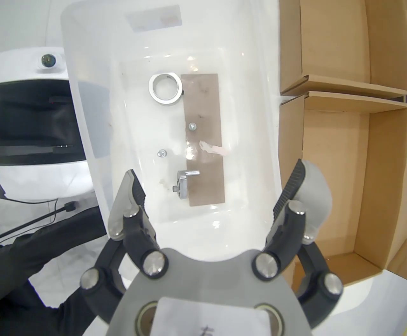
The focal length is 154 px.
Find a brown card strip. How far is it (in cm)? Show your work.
Pixel: (204, 102)
Opposite edges: (199, 74), (207, 204)
Size in the image = sqrt((207 - 199)**2 + (204 - 74)**2) = 130 px
Physical size ~ 21.6 cm
Depth = focal length * physical size / size in the image = 154 * 21.6 / 130 = 25.6 cm
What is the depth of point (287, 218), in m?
0.077
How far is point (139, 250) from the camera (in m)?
0.067
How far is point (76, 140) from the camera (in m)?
0.601
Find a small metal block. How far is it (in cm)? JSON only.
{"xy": [182, 189], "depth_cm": 25.2}
